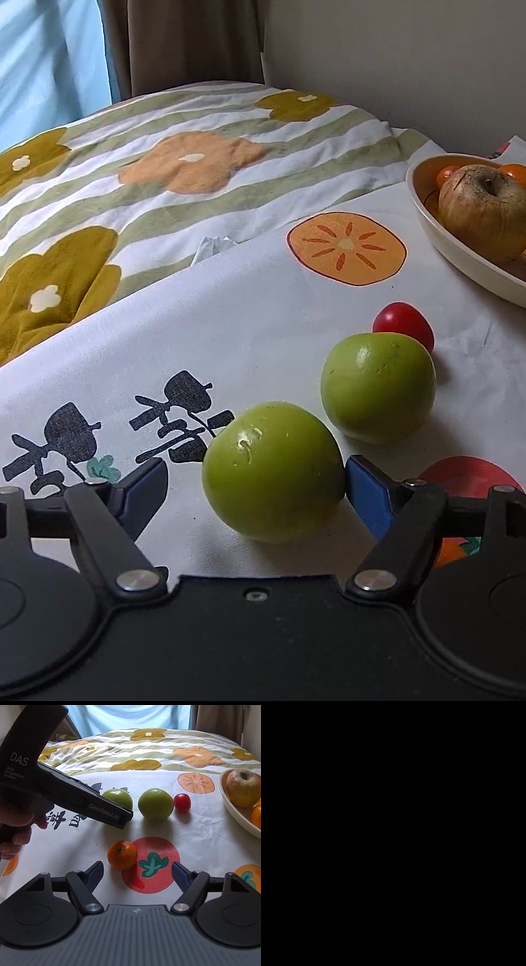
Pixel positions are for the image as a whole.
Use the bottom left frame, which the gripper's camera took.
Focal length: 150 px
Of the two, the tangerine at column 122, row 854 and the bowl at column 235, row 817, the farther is the bowl.
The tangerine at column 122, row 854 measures 3.9 centimeters across.
